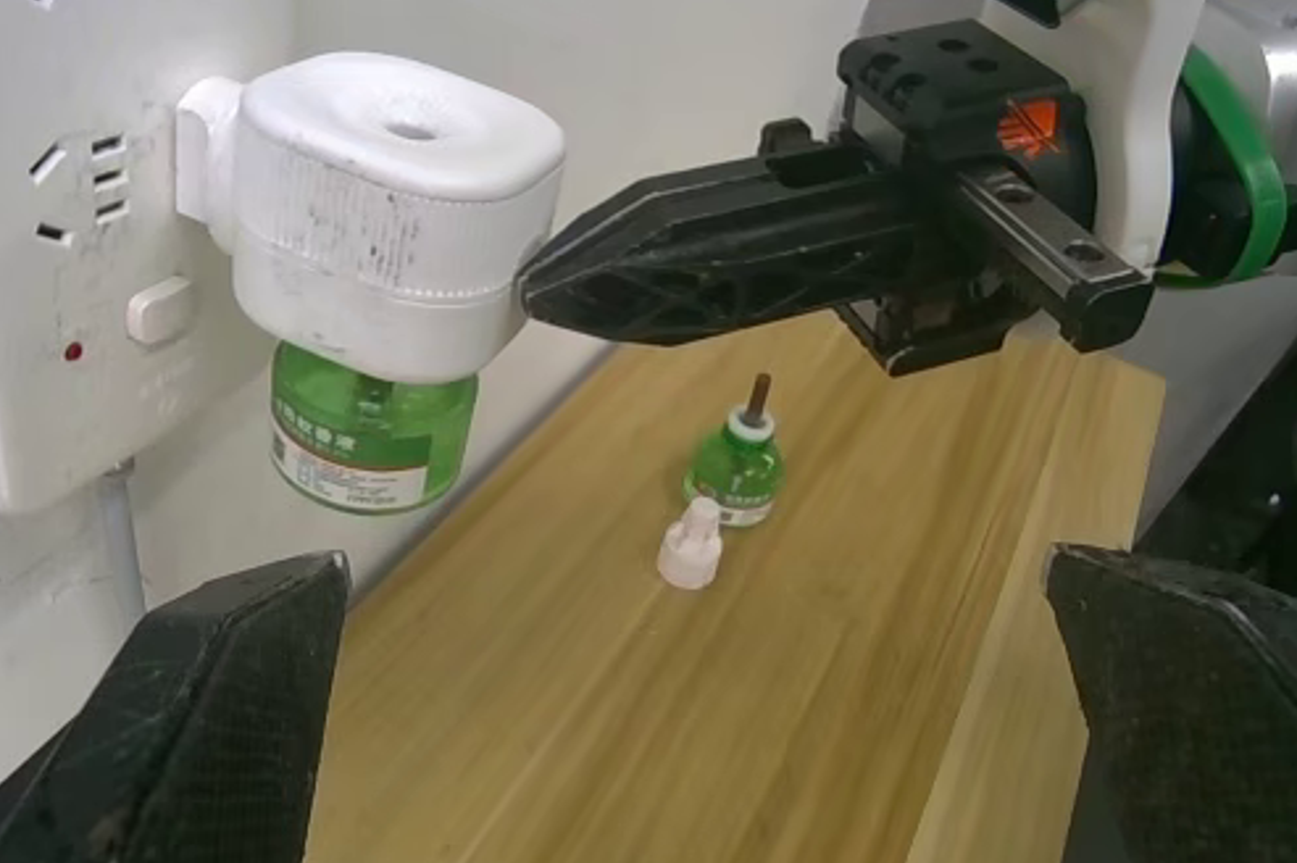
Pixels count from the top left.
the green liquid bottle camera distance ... 0.213 metres
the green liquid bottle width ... 0.041 metres
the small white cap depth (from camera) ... 0.460 metres
